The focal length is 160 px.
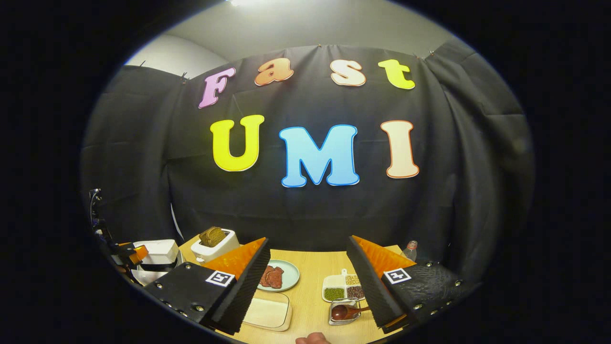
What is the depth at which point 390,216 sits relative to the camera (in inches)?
25.27

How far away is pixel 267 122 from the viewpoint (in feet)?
2.257

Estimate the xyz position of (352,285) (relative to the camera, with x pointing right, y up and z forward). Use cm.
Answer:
(16.4, -44.2, 39.0)

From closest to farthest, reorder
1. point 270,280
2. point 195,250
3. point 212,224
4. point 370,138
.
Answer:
point 195,250 → point 270,280 → point 370,138 → point 212,224

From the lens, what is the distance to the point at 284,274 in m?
0.479

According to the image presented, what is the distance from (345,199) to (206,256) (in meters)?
0.627

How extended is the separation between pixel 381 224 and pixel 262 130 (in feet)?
2.564

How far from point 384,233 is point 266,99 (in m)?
0.984

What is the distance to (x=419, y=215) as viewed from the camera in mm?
617

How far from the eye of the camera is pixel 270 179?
0.698 meters

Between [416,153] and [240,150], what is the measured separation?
2.883 feet

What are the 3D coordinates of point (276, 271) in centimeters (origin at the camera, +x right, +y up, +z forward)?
(-11.9, -42.8, 48.7)

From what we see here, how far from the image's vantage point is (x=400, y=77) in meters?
0.590

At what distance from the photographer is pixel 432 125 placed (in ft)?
1.862

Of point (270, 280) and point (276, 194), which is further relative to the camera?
point (276, 194)

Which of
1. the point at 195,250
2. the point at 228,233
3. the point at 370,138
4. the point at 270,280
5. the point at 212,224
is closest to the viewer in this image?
the point at 195,250

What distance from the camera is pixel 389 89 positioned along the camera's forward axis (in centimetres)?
61.1

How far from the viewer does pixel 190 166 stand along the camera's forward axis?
0.731 metres

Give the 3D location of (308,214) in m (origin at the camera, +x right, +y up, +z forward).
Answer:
(0.011, -0.203, 0.686)

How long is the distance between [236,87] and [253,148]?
18.49 inches

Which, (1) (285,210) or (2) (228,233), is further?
(1) (285,210)

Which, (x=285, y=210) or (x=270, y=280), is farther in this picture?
(x=285, y=210)

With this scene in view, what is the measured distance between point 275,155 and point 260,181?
0.510 feet
